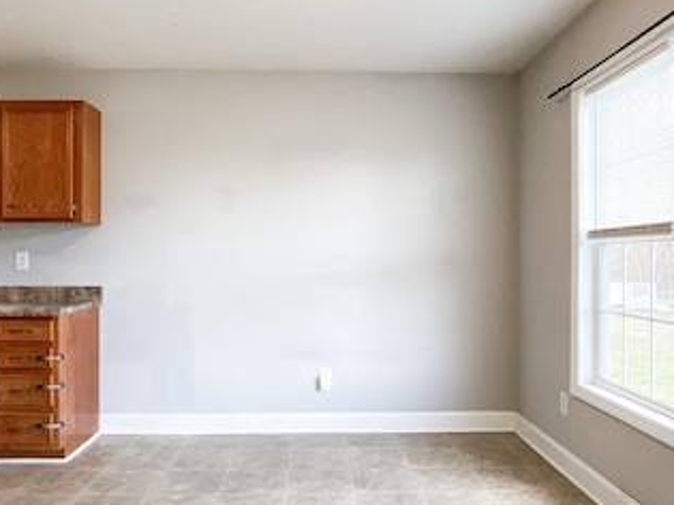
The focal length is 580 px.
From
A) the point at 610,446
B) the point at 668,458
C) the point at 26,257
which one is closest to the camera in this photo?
the point at 668,458

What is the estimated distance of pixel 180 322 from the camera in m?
3.89

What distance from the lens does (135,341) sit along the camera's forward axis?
3.87m

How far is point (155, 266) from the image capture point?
12.8 ft

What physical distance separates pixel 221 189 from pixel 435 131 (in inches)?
59.8

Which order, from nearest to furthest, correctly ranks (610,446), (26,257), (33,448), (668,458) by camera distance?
(668,458) → (610,446) → (33,448) → (26,257)

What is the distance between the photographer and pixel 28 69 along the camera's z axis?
384 centimetres

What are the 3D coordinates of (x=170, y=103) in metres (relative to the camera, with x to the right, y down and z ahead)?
(-1.14, -1.01, 3.88)

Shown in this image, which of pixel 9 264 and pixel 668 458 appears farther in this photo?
pixel 9 264

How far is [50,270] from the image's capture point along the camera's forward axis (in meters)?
3.87

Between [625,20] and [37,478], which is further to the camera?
[37,478]

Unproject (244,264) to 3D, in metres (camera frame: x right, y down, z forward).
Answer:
(-0.63, 0.08, 3.91)

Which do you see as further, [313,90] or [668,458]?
[313,90]

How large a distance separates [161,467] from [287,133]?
2223 millimetres

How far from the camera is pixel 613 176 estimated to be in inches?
110

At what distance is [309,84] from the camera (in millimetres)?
3909

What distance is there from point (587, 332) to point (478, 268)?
104 cm

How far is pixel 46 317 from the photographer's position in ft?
10.6

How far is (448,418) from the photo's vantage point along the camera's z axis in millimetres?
3923

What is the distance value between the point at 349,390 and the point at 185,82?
2375mm

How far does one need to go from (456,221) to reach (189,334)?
1.98 metres

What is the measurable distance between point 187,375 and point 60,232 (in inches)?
50.8

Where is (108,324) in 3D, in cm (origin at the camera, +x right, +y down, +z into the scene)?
(-155, 48, 387)
